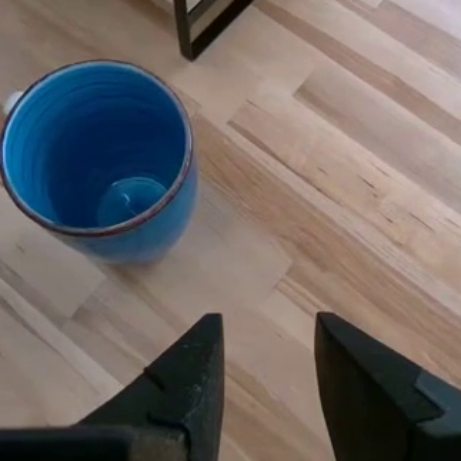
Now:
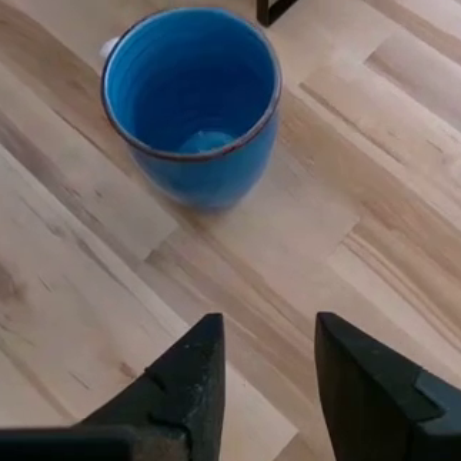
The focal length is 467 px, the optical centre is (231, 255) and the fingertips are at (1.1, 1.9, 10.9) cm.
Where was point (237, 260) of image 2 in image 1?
[169, 312]
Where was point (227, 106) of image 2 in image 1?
[144, 154]
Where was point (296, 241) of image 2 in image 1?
[228, 288]
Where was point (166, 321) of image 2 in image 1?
[96, 381]
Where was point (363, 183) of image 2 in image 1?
[294, 223]
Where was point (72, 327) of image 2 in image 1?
out of view
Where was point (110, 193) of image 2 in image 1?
[32, 247]
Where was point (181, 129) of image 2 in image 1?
[101, 178]
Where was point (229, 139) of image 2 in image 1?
[151, 191]
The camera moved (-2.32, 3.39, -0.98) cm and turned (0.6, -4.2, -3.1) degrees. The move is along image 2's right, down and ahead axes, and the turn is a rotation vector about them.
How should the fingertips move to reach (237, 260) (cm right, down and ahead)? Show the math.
In image 1: (169, 312)
Lens distortion: small
Without the rotation = (169, 312) rotated by (-0.6, 4.2, 3.1) degrees = (200, 314)
Disparity in y = 314 − 260 = 54 px
Pixels from centre = 314 − 255 = 59 px
Depth = (focal length × move down − pixels from centre × move ahead) ÷ disparity = (467 × 3.39 − 59 × (-0.98)) ÷ 54 = (1583.13 − (-57.82)) ÷ 54 = 1640.95 ÷ 54 = 30.4 cm
Right of the camera = (x − centre x) × depth ÷ focal length = (237 − 231) × 30.4 ÷ 467 = 0.4 cm
Down from the camera = (y − centre y) × depth ÷ focal length = (260 − 255) × 30.4 ÷ 467 = 0.3 cm
From the fingertips = (right, down, depth) − fingertips = (0.4, 0.3, 30.4) − (1.1, 1.9, 10.9) = (-0.7, -1.6, 19.5) cm
Between the fingers? no
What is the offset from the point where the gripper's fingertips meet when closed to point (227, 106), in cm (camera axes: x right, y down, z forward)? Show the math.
In image 1: (144, 154)
Lens distortion: small
Without the rotation = (144, 154) rotated by (-0.6, 4.2, 3.1) degrees = (185, 157)
Disparity in y = 157 − 106 = 51 px
Pixels from centre = 157 − 255 = -98 px
Depth = (focal length × move down − pixels from centre × move ahead) ÷ disparity = (467 × 3.39 − (-98) × (-0.98)) ÷ 51 = (1583.13 − 96.04) ÷ 51 = 1487.09 ÷ 51 = 29.2 cm
Right of the camera = (x − centre x) × depth ÷ focal length = (227 − 231) × 29.2 ÷ 467 = -0.3 cm
Down from the camera = (y − centre y) × depth ÷ focal length = (106 − 255) × 29.2 ÷ 467 = -9.3 cm
From the fingertips = (right, down, depth) − fingertips = (-0.3, -9.3, 29.2) − (1.1, 1.9, 10.9) = (-1.4, -11.2, 18.3) cm
Between the fingers? no
